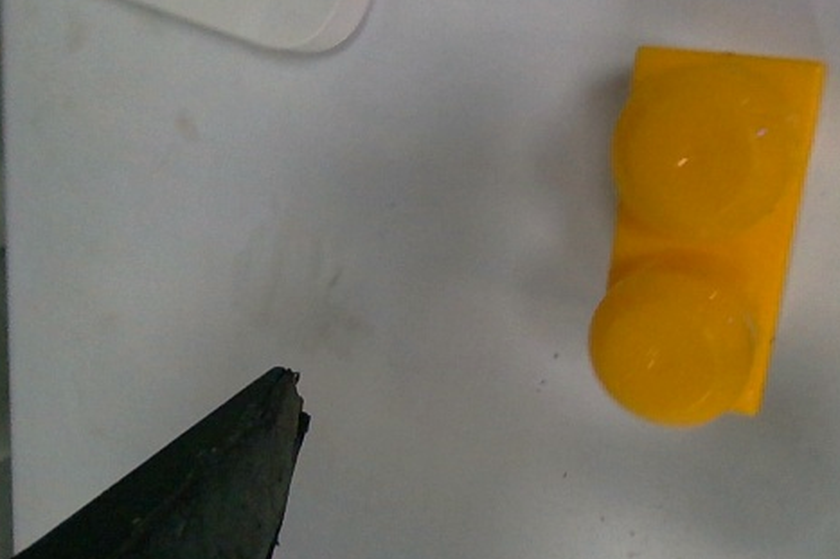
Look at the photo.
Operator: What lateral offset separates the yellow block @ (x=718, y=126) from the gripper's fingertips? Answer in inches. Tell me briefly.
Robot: Around 0.8 in right.
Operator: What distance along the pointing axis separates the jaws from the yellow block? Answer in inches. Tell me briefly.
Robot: Something like 1.2 in.
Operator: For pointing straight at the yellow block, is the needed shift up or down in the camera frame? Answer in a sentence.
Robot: Nudge it up.
